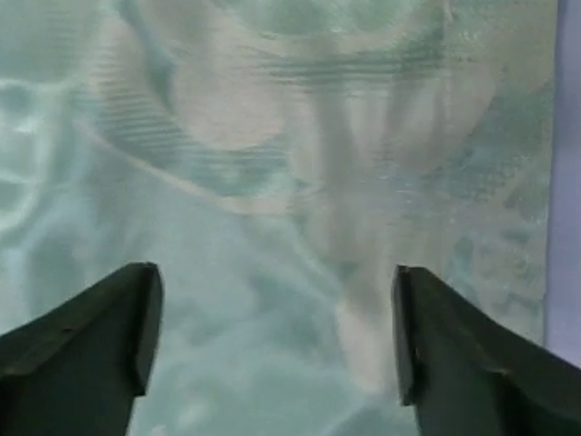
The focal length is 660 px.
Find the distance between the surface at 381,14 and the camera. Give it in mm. 169
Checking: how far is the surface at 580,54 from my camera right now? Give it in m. 0.157
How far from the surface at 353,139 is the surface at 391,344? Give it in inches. 2.7
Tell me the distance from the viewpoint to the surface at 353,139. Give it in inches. 7.3
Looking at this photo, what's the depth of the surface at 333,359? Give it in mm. 218
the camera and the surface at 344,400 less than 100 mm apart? no
